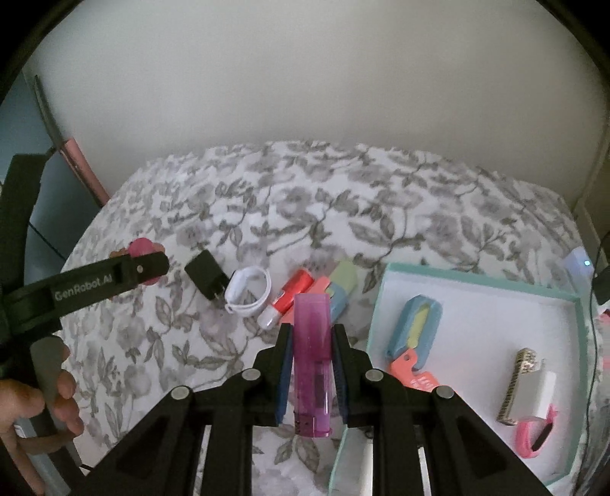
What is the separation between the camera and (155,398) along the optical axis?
205mm

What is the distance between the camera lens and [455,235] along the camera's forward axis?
10.14 inches

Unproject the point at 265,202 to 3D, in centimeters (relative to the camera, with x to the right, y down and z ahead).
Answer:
(-6.8, -10.4, 35.0)

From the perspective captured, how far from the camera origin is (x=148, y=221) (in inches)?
15.94

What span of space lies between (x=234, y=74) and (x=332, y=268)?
19.48 inches

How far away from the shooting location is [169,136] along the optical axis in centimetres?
56.1

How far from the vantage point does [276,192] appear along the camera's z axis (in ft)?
1.18

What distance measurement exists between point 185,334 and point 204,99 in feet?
1.84

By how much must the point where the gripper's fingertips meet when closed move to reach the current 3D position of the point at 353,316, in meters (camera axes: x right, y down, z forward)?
(0.043, 0.011, 0.101)

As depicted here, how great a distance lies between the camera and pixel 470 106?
27.8 cm

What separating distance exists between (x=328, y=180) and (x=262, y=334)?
0.25 metres

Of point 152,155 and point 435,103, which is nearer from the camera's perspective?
point 435,103

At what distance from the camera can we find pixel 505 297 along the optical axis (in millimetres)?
197

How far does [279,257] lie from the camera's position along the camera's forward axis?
0.941 feet

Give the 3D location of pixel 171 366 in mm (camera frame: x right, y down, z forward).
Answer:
(-165, 116, 227)

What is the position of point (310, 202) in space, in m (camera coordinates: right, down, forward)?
(0.002, -0.096, 0.332)

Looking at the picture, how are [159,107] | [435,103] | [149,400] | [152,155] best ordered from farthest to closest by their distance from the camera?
[152,155], [159,107], [435,103], [149,400]

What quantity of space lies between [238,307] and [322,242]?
12.7 cm

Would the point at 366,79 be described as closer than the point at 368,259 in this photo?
No

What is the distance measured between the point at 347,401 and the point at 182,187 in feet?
1.75

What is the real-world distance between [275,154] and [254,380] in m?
0.45

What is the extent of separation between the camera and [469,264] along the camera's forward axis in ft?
0.77

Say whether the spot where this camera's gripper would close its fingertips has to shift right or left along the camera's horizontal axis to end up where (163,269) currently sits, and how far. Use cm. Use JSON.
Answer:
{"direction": "left", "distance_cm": 10.9}

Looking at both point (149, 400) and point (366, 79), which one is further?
point (366, 79)

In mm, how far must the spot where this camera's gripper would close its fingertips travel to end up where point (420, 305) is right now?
126

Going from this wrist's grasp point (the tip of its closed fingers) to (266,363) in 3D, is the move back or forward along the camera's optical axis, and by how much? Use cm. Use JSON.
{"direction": "back", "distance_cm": 4.2}

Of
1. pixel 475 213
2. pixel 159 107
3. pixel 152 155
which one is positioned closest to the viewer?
pixel 475 213
